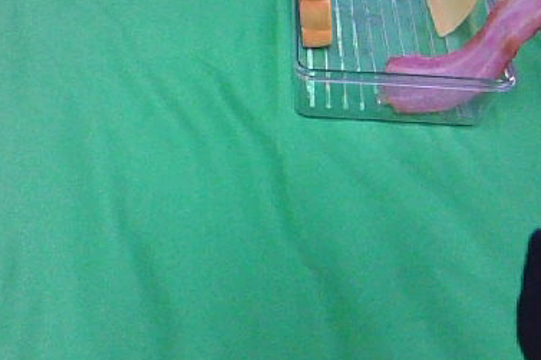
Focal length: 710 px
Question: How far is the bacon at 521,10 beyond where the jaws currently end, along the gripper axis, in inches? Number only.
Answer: 12.5

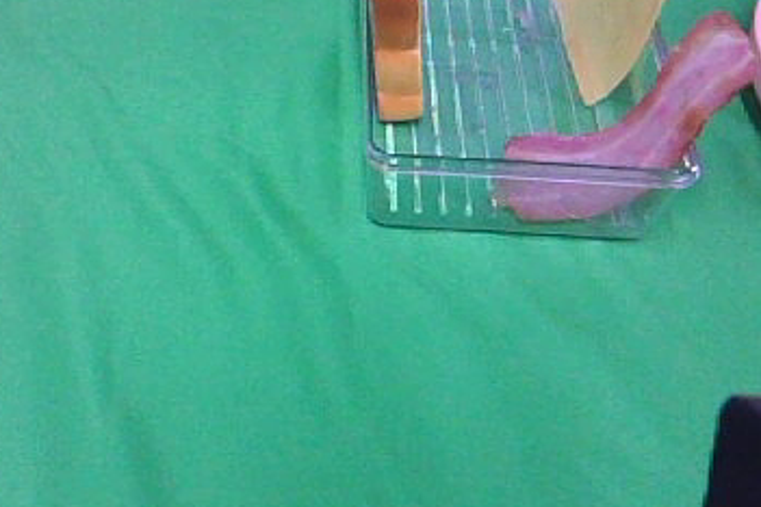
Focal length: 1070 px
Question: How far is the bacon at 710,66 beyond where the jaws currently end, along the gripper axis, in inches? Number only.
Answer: 12.5

